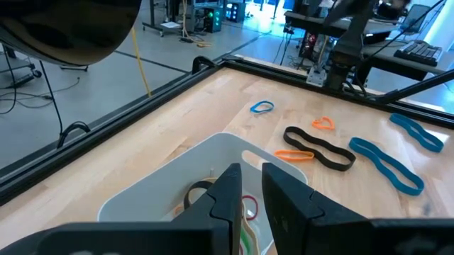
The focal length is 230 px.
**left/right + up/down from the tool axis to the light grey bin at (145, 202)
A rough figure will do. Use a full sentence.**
Depth aside, aligning with the light grey bin at (145, 202) needs a move of 0.10m to the left and 0.11m down.

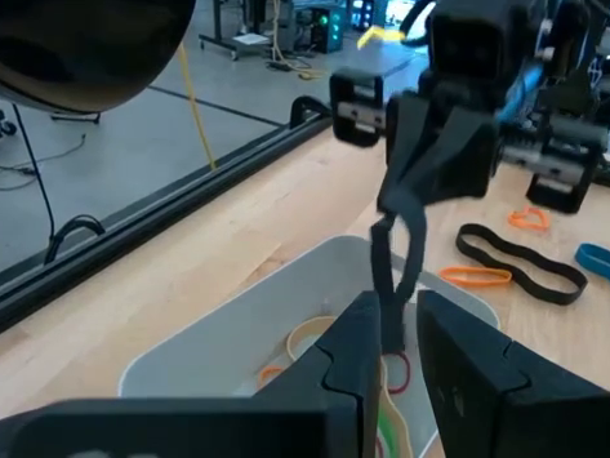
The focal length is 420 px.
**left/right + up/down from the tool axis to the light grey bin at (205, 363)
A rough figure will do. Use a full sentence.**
Depth aside, aligning with the light grey bin at (205, 363) needs a move of 0.10m to the left and 0.11m down.

